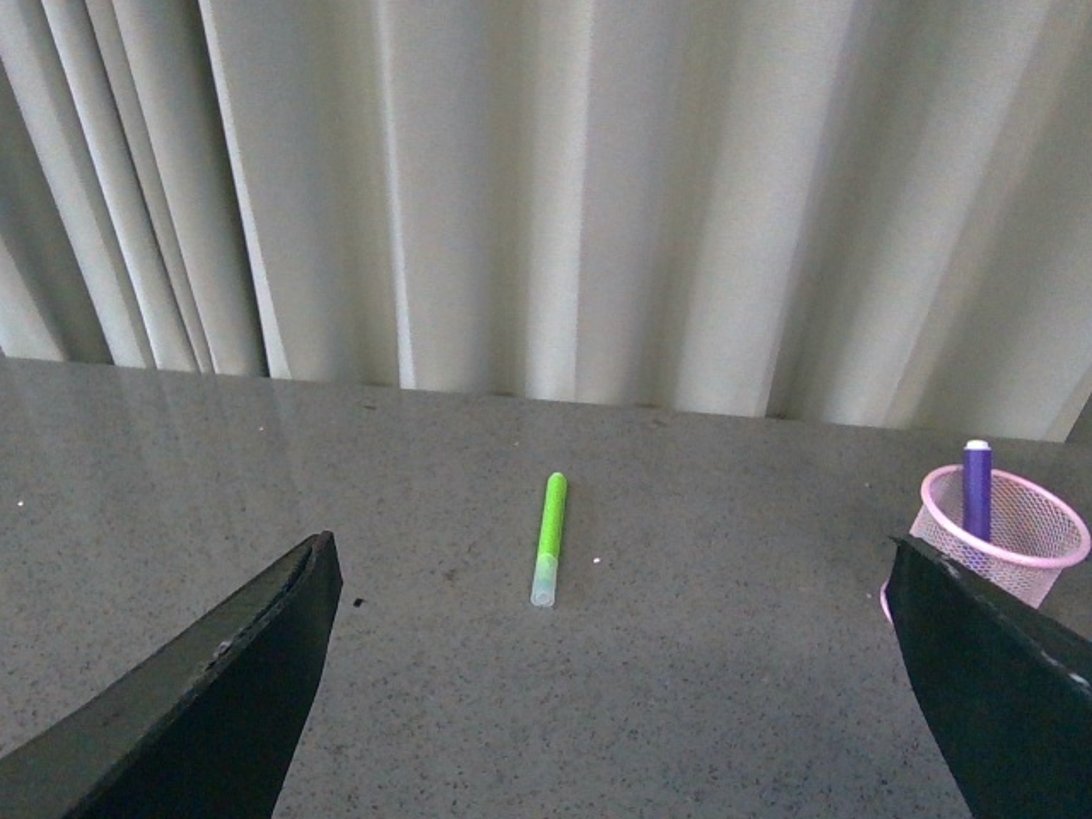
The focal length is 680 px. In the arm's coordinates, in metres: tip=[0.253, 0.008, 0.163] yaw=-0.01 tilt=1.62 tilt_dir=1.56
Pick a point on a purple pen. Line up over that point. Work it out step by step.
Purple pen: at (976, 453)
Going straight down, the gripper lands: below the picture
Gap right in the picture ≈ 0.271 m
Gap up in the picture ≈ 0.289 m
Picture right, in the arm's axes = (cos(yaw), sin(yaw)) = (cos(-0.01), sin(-0.01)) = (1.000, -0.010)
Picture up, in the arm's axes = (-sin(yaw), cos(yaw)) = (0.010, 1.000)
Move = gap right * picture right + gap up * picture up = 0.271 * (1.000, -0.010) + 0.289 * (0.010, 1.000) = (0.274, 0.286) m
Goal = tip + move = (0.253, 0.008) + (0.274, 0.286) = (0.527, 0.294) m
Length of the move = sqrt(0.274^2 + 0.286^2) = 0.396 m
Lined up to begin with (within 0.02 m)? 0.396 >= 0.02, so no
